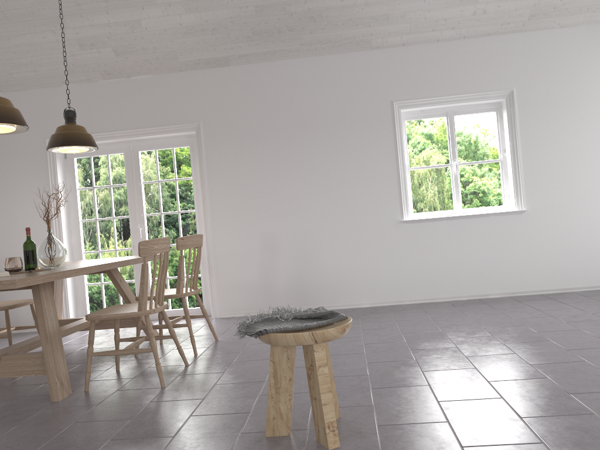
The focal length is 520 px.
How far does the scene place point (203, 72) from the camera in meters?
5.50

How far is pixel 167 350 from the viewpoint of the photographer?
163 inches

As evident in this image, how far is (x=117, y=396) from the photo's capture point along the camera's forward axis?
302cm

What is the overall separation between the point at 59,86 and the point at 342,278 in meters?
3.69

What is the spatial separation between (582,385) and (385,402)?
0.97 m

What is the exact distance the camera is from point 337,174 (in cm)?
539

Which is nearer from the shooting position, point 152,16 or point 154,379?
point 154,379

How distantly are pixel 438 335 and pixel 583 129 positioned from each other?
9.39 ft

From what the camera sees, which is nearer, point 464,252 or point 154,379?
point 154,379

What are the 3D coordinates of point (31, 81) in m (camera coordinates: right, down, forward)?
(-2.87, -1.54, 5.57)

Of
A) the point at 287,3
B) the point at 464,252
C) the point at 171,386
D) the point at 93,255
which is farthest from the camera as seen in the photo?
the point at 93,255

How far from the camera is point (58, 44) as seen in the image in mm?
5208

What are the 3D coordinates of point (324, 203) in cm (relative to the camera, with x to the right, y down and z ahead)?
(25, -22, 541)

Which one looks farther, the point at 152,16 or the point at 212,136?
the point at 212,136

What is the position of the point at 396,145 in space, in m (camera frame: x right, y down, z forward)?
(0.99, -0.81, 5.33)

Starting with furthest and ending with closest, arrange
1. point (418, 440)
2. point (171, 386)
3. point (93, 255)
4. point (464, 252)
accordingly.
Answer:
point (93, 255) → point (464, 252) → point (171, 386) → point (418, 440)

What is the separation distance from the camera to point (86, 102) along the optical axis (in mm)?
5613

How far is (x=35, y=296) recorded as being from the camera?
10.8ft

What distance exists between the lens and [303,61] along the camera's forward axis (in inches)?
213

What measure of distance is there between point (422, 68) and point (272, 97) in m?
1.57

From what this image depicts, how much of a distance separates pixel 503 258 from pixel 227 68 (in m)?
3.46

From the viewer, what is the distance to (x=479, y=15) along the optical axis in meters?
5.05

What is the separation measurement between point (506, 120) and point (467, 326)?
2.38 m
